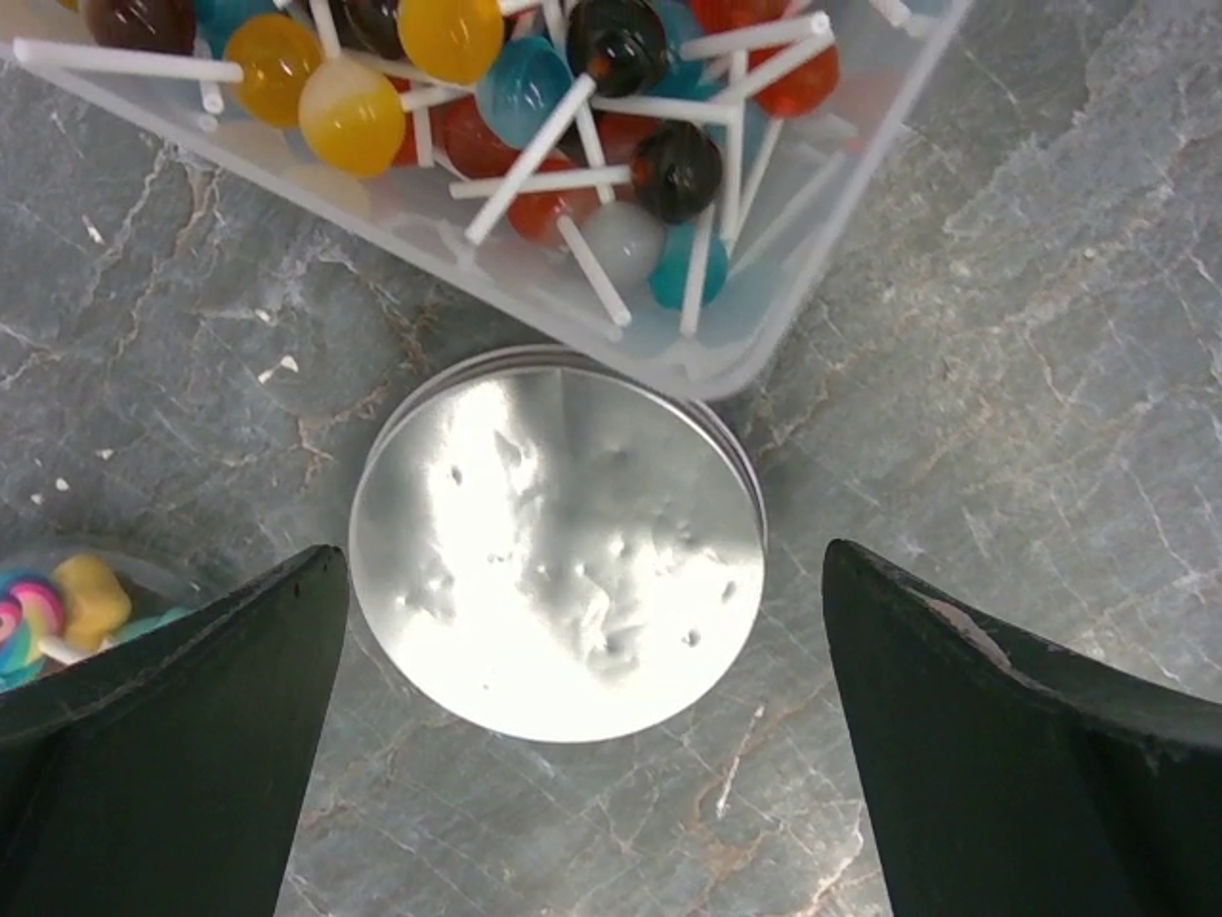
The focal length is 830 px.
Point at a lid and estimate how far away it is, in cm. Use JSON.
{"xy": [558, 524], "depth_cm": 15.2}
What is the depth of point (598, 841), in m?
0.200
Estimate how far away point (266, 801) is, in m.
0.112
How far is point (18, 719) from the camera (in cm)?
7.5
